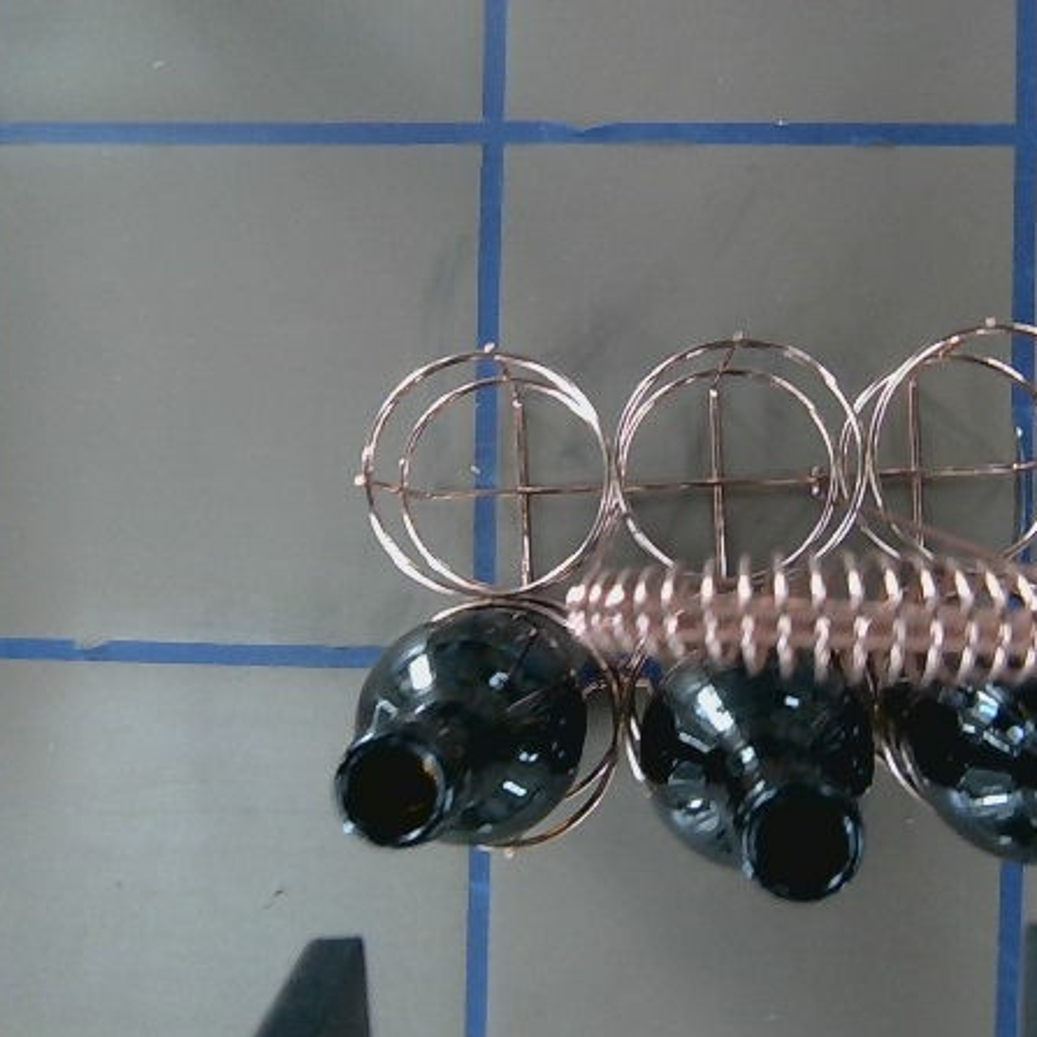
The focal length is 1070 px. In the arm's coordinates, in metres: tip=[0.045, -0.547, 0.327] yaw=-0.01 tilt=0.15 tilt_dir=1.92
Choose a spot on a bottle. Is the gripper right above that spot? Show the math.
Bottle: pixel (472, 713)
Going straight down, the gripper lands at: (679, 778)
Offset right in the image: about -0.052 m
Offset up in the image: about 0.025 m
Image right, in the arm's axes = (cos(yaw), sin(yaw)) = (cos(-0.01), sin(-0.01)) = (1.000, -0.010)
Image up, in the arm's axes = (-sin(yaw), cos(yaw)) = (0.010, 1.000)
Move = offset right * image right + offset up * image up = -0.052 * (1.000, -0.010) + 0.025 * (0.010, 1.000) = (-0.052, 0.026) m
Target = tip + move = (0.045, -0.547) + (-0.052, 0.026) = (-0.007, -0.521) m
Length of the move = sqrt((-0.052)^2 + 0.026^2) = 0.058 m
Lined up (within 0.02 m)? 0.058 >= 0.02, so no
